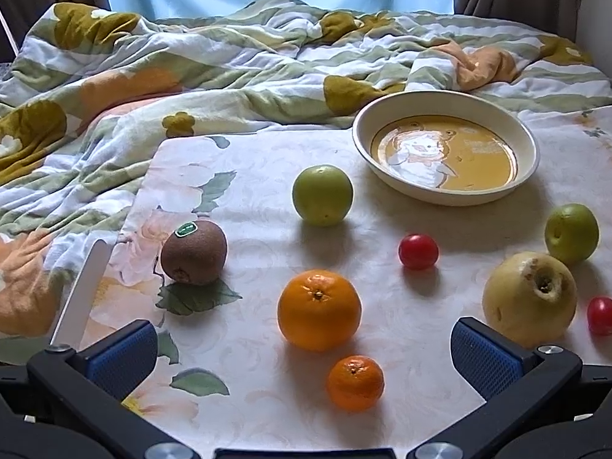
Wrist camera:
Q1. Would moving the large orange located at (318, 312) leftward in the camera view bring it horizontally closer to the kiwi?
A1. yes

Q2. Shove the large orange located at (318, 312) toward the kiwi: does it go left or right in this picture?
A2. left

